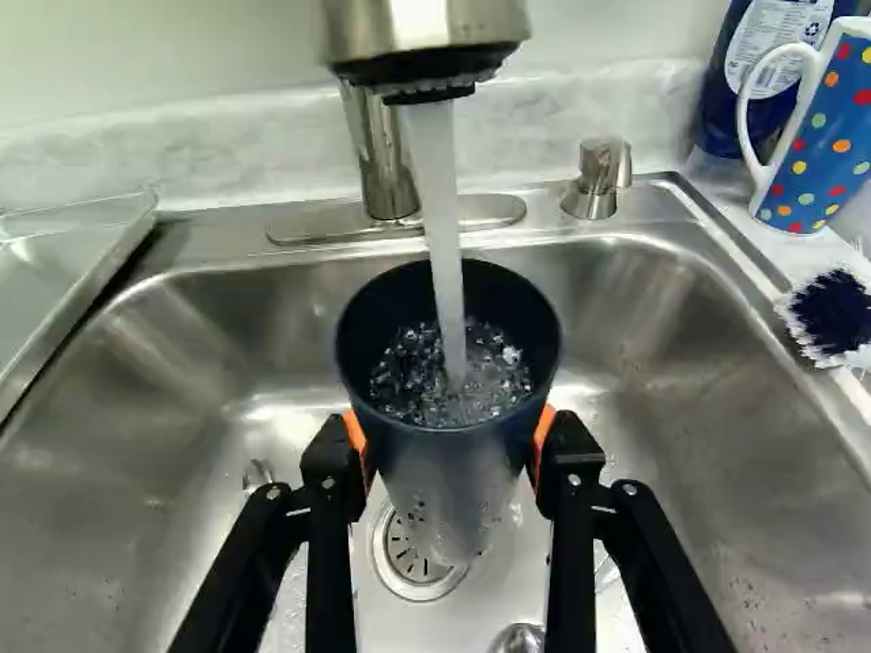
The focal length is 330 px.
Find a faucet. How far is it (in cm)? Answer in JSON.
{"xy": [398, 53], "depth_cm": 6.2}
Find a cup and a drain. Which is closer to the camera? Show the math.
Cup: at (811, 157), depth ~ 24.3 cm
Drain: at (410, 574), depth ~ 33.3 cm
Depths: 24.3 < 33.3
Closer to the camera: cup
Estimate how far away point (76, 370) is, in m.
0.255
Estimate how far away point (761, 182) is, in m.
0.285
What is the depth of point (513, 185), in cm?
36.2
